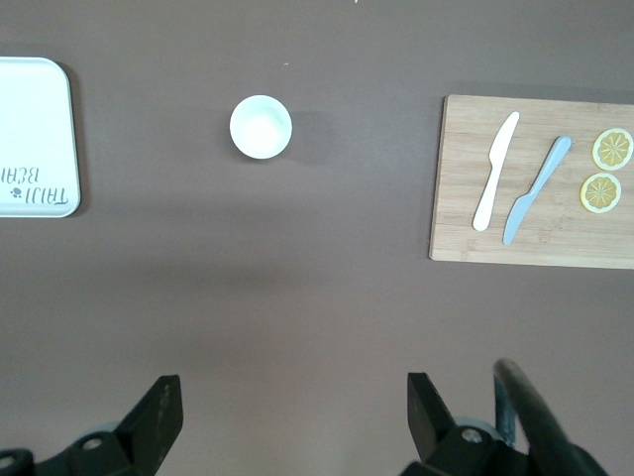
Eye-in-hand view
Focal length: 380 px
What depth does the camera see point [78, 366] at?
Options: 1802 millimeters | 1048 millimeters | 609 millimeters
609 millimeters
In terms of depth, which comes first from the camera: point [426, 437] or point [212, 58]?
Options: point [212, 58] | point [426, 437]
point [426, 437]
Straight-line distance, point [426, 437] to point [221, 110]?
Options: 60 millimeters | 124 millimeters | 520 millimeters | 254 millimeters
520 millimeters
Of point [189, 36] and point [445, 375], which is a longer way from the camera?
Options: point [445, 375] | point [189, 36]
point [445, 375]
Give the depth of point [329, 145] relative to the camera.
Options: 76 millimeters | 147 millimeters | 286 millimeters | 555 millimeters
555 millimeters
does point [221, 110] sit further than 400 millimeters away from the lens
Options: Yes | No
Yes
